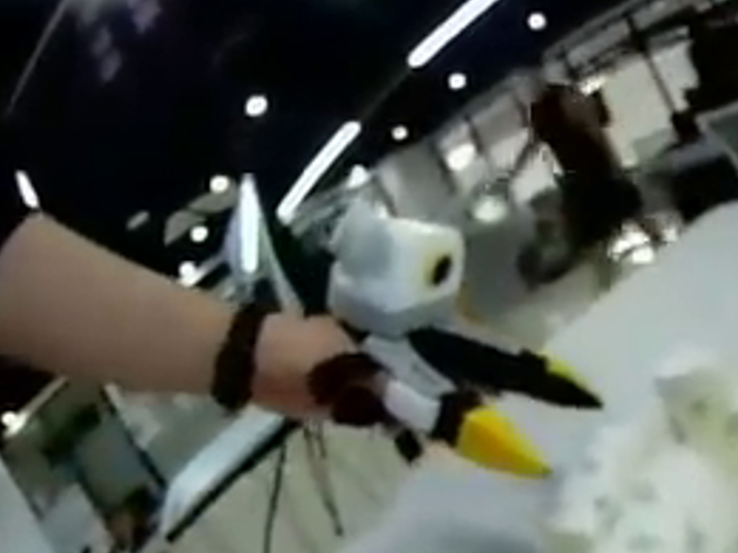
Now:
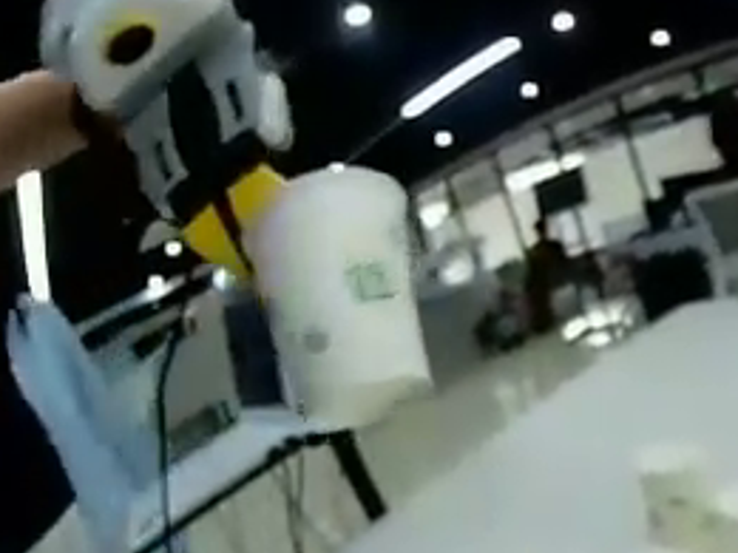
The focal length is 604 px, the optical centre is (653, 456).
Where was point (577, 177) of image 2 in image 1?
[599, 99]
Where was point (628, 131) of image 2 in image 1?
[645, 49]
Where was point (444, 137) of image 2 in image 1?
[457, 80]
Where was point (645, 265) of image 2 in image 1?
[680, 177]
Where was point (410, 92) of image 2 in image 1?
[413, 41]
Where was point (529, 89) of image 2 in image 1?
[536, 20]
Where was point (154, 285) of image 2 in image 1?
[186, 271]
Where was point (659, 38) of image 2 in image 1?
out of view
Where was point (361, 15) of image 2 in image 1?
out of view
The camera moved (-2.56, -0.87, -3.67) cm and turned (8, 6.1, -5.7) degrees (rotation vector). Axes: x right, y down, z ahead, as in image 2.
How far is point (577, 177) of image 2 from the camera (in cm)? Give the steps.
Same point in image 1: (599, 99)
Lens distortion: too large to triangulate
Estimated depth ≈ 449.9 cm
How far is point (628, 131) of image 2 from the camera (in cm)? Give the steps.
Same point in image 1: (645, 49)
Lens distortion: too large to triangulate
Estimated depth ≈ 501.3 cm
